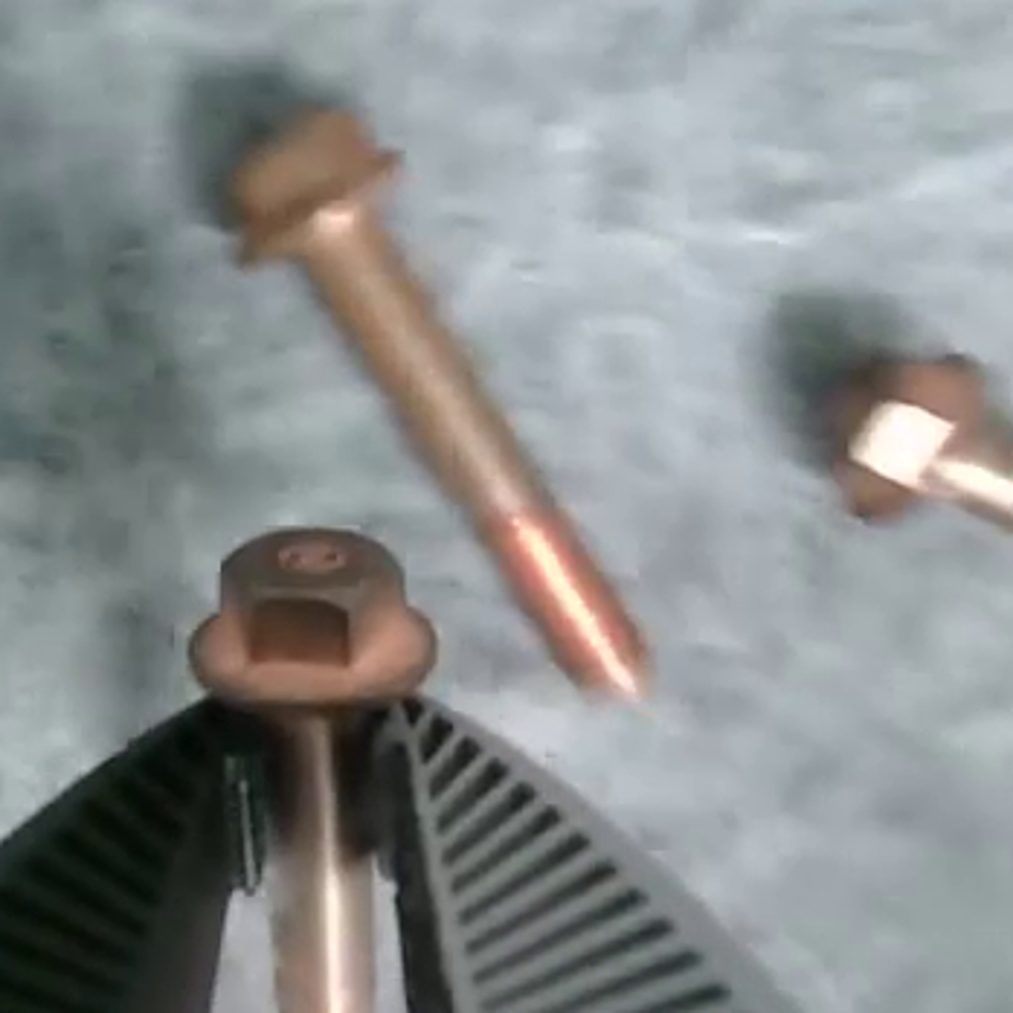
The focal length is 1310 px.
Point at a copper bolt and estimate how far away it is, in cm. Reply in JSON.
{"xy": [306, 190], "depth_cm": 13.3}
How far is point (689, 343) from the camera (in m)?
0.150
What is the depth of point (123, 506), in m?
0.153
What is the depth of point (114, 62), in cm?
14.2
